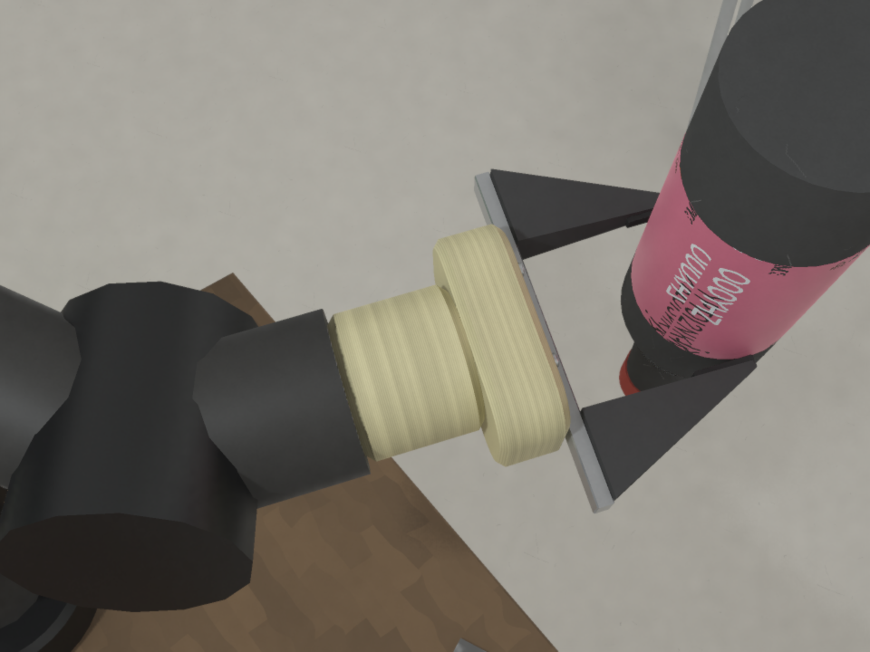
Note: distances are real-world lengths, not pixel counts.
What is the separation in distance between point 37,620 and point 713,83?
453 millimetres

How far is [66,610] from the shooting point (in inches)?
19.66

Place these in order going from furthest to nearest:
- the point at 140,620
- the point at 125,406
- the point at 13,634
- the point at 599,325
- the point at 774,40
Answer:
the point at 599,325, the point at 140,620, the point at 13,634, the point at 125,406, the point at 774,40

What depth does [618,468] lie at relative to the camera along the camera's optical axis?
29.1 centimetres

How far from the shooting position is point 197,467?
269 millimetres

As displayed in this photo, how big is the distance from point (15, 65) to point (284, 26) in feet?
2.233

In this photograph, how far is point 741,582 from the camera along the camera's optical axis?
4.777 ft

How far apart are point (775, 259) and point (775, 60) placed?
52mm

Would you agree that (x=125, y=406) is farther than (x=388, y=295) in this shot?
No

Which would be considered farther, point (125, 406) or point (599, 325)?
point (599, 325)

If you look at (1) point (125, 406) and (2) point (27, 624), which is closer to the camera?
(1) point (125, 406)

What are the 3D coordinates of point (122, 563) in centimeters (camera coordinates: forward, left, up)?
(27.7, 9.6, -7.3)

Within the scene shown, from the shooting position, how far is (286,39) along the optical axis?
7.676 feet

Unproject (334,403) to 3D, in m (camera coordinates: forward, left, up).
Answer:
(0.282, 0.031, -0.024)

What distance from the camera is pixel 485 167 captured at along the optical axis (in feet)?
6.714

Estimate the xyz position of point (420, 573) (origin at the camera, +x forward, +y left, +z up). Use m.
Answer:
(0.546, 0.009, -0.150)

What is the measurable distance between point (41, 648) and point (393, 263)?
1421 mm

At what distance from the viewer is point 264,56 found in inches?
90.40

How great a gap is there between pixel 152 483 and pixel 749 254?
179 mm

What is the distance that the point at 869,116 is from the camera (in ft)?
0.697

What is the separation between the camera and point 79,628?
1.685 ft

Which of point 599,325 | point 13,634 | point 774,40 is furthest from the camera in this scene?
point 599,325

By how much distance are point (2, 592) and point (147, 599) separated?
0.221 m
